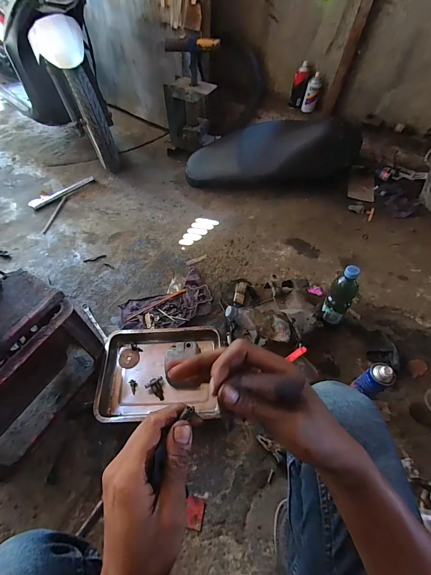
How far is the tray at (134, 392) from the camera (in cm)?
81.4
